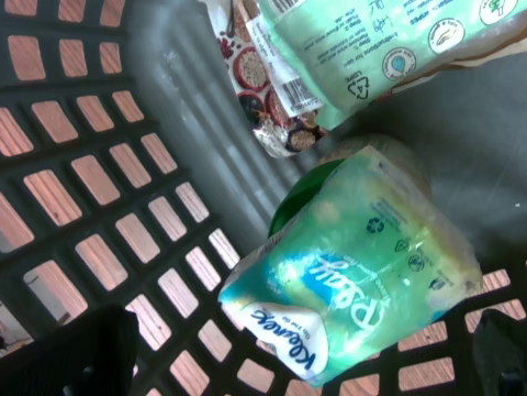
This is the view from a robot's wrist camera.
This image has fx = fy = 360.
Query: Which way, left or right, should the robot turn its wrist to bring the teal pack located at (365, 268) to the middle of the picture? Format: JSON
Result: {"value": "right"}
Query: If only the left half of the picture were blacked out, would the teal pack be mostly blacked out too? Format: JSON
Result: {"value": "no"}
